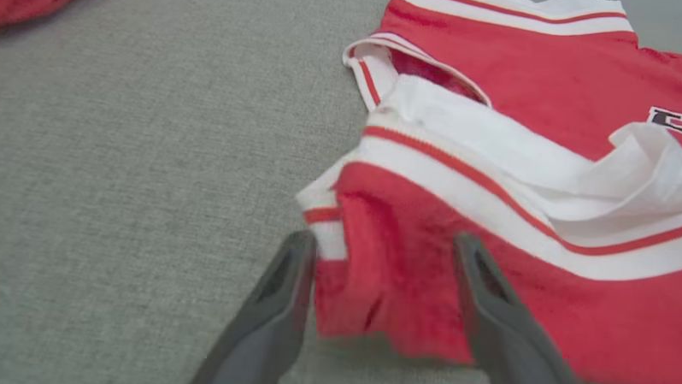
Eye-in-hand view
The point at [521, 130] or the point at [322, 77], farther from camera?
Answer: It would be the point at [322, 77].
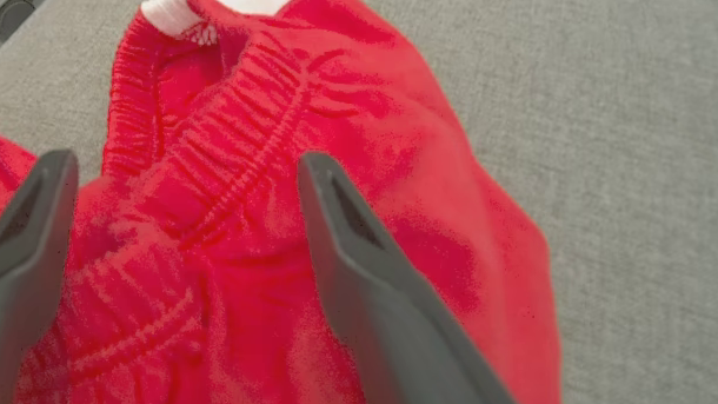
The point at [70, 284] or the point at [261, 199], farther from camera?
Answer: It would be the point at [261, 199].
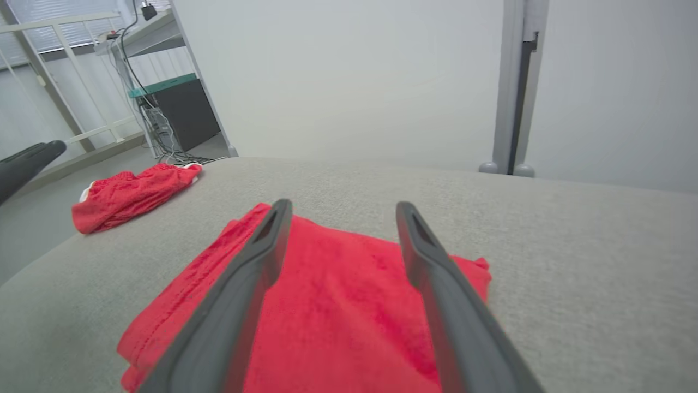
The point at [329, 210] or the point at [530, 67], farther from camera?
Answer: It would be the point at [530, 67].
